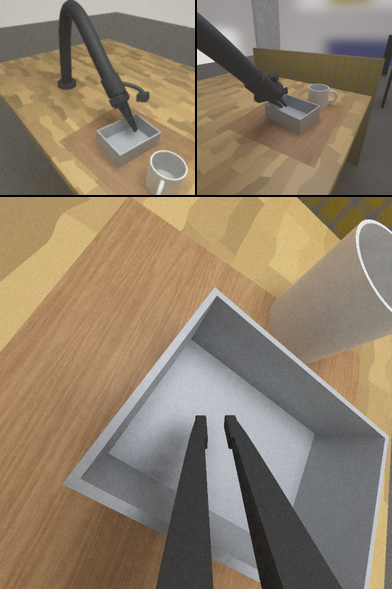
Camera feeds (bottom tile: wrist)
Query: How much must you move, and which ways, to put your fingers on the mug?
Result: I'd say 92 mm to the right, 66 mm up and 59 mm forward.
